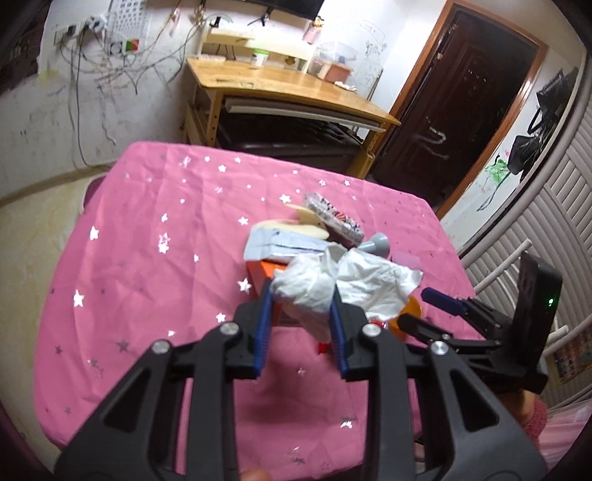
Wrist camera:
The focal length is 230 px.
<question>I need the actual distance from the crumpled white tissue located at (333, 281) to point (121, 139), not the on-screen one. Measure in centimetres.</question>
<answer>Close to 154.6 centimetres.</answer>
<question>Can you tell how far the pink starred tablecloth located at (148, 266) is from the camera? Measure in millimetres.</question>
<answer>170 millimetres.</answer>
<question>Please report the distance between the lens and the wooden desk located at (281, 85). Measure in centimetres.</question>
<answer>Looks like 79.7 centimetres.</answer>
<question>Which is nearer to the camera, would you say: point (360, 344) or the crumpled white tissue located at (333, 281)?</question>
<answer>Point (360, 344) is nearer.</answer>
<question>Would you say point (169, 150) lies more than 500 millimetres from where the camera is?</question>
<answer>Nope.</answer>
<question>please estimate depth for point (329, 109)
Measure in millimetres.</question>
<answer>It's about 942 millimetres away.</answer>
